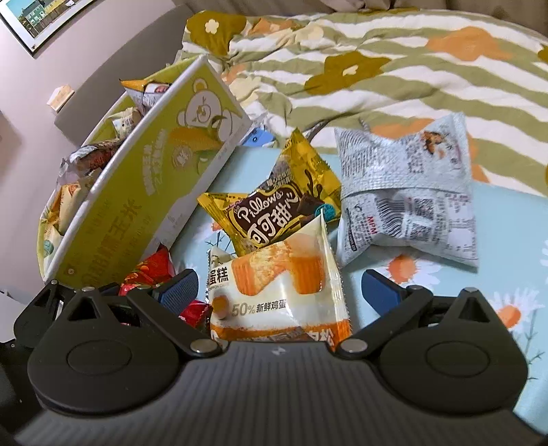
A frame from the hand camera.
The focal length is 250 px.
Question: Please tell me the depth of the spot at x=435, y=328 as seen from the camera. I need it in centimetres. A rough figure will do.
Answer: Approx. 6 cm.

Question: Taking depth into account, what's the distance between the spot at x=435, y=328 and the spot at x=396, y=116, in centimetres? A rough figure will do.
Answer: Approx. 51 cm.

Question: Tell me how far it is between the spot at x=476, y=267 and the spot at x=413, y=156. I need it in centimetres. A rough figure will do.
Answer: Approx. 9 cm.

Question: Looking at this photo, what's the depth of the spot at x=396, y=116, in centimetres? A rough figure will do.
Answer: Approx. 47 cm.

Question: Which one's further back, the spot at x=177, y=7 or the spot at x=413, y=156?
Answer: The spot at x=177, y=7.

